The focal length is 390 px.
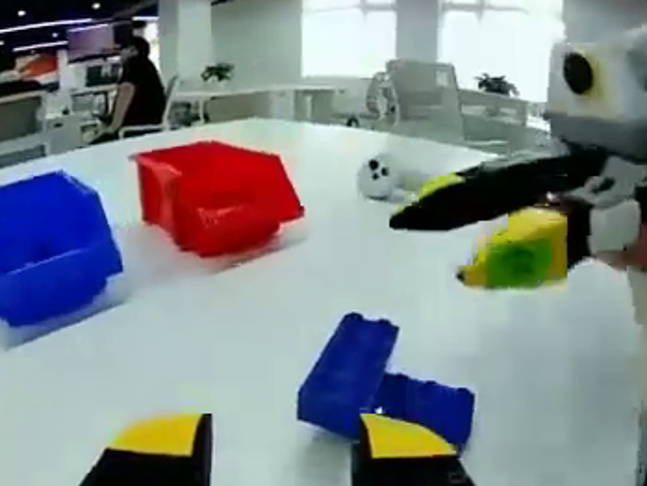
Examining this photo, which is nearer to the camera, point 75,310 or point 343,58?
point 75,310

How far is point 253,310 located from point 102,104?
3434 millimetres

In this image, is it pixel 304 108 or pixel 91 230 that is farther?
pixel 304 108

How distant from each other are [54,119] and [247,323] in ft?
10.07

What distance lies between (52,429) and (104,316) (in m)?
0.11

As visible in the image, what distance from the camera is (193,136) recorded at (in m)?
1.00

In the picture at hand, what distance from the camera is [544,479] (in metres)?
0.14

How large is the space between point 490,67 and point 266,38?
3.33 metres

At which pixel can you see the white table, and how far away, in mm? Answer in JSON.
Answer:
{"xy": [110, 373], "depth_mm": 200}

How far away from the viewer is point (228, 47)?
5727mm

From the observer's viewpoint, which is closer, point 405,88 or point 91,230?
point 91,230

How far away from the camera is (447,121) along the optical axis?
159.6 cm

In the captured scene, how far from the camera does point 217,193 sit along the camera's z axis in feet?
1.45

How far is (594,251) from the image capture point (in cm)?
14.4

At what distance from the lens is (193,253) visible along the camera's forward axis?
1.155ft

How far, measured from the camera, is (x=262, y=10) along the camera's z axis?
524.7cm

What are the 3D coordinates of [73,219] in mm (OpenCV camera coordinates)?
(-236, -22, 317)

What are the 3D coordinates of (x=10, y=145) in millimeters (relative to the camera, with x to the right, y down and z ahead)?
(-1959, -629, 1833)
